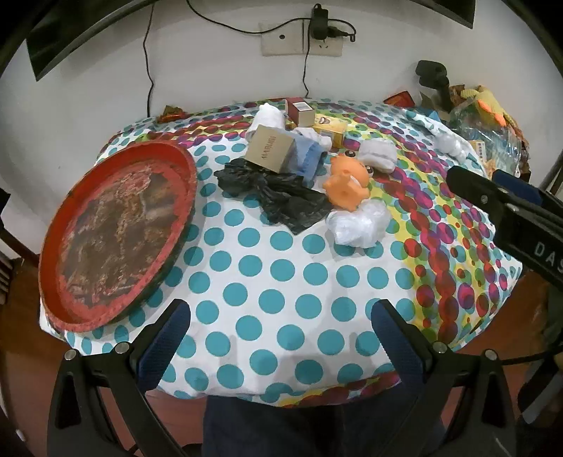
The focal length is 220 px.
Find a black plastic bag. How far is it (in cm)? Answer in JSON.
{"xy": [294, 205], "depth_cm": 24.2}
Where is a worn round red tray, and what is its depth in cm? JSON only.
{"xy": [114, 238], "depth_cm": 24.4}
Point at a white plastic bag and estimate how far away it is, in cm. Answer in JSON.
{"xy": [362, 227], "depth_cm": 19.8}
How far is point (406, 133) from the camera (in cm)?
35.6
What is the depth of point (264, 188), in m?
0.232
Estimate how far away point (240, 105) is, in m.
0.415
